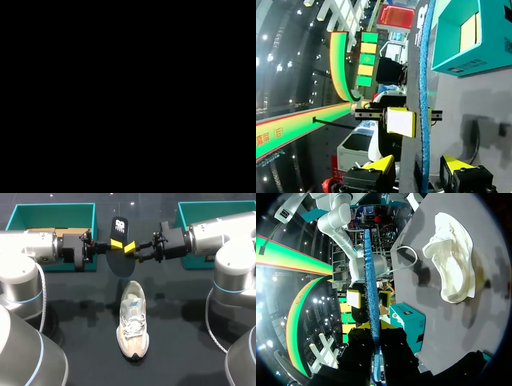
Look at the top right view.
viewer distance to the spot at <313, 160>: 23 feet.
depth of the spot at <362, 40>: 25 feet.
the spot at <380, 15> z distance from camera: 23 feet.
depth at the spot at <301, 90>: 20 feet.
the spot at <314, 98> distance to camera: 23 feet.
